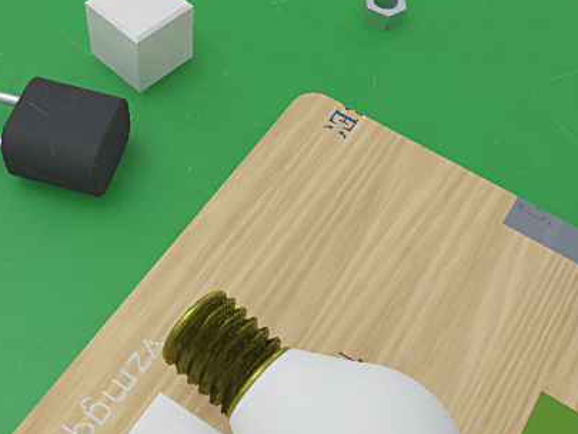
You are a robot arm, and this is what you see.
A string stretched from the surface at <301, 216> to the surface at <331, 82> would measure 67 mm.
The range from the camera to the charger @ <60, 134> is 240 mm.
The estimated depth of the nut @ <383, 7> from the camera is 327 mm.
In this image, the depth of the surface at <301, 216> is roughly 261 mm.
